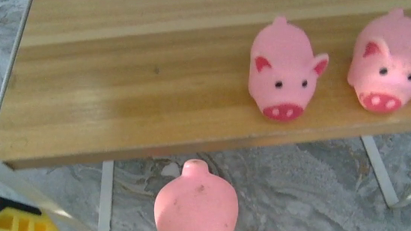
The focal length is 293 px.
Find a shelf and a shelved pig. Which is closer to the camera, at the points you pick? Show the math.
Shelf: pixel (144, 100), depth: about 15.1 cm
Shelved pig: pixel (285, 73), depth: about 12.5 cm
Compare the depths: 12.5 < 15.1
Answer: shelved pig
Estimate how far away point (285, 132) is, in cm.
13.9
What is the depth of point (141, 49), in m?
0.169
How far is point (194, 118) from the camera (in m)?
0.145
